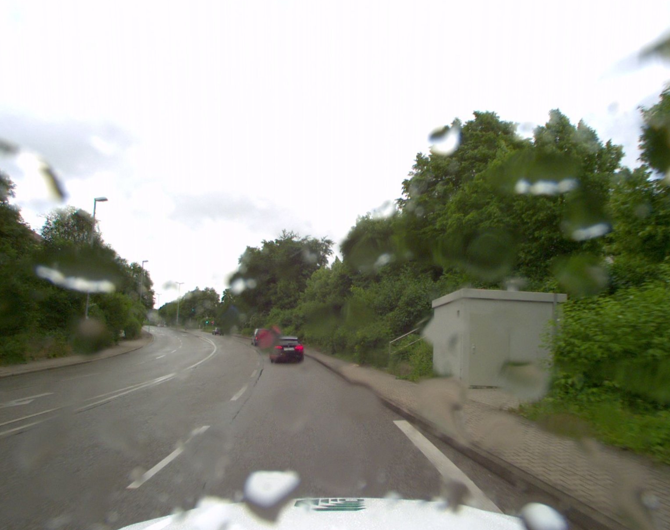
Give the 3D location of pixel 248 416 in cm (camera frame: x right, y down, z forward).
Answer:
(-168, 288, 785)

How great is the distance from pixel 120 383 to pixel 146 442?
9320mm

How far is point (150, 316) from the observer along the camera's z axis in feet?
175

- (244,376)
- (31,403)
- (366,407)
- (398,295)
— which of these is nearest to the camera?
(366,407)

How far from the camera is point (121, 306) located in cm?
3520

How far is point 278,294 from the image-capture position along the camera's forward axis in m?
67.7

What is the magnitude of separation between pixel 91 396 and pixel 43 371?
1053cm

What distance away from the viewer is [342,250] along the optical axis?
139 ft

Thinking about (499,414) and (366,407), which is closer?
(499,414)

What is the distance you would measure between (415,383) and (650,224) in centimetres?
691

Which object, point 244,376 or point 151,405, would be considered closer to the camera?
point 151,405

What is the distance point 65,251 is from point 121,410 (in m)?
22.5

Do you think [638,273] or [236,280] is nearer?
[638,273]

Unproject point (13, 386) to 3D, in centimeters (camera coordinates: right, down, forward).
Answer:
(-1080, 400, 1355)

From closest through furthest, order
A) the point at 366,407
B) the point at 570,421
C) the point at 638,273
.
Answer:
the point at 570,421 < the point at 366,407 < the point at 638,273

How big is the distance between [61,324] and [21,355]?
5.81 m

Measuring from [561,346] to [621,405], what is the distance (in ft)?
4.30

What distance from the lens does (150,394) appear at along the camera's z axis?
11048 mm

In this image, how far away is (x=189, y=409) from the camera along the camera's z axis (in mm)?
8694

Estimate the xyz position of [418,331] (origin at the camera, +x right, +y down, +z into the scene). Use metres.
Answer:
(3.87, 3.10, 19.74)

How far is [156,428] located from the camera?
685cm

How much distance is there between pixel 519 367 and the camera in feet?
38.9

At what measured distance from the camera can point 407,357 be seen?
15.9 metres
